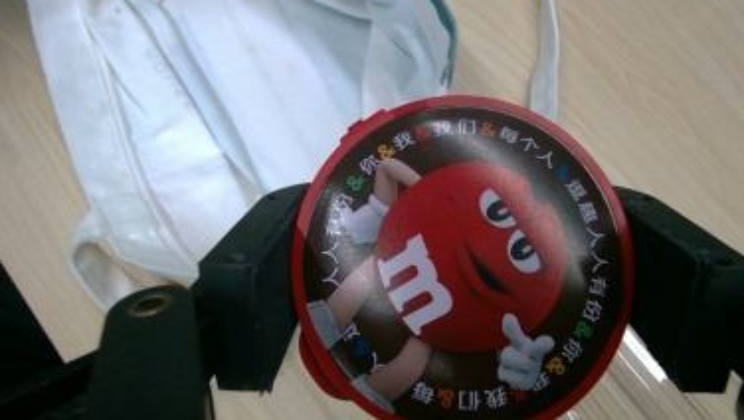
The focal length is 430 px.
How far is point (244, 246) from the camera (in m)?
0.070
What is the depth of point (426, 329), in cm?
7.7
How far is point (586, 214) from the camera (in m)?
0.079
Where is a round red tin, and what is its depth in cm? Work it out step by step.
Position in the image: (460, 262)
Endpoints: (293, 257), (632, 257)
Apparent size = 632 - 293 = 339 px
Real size ≈ 6.2 cm
Depth = focal length * real size / apparent size = 430 * 6.2 / 339 = 7.9 cm
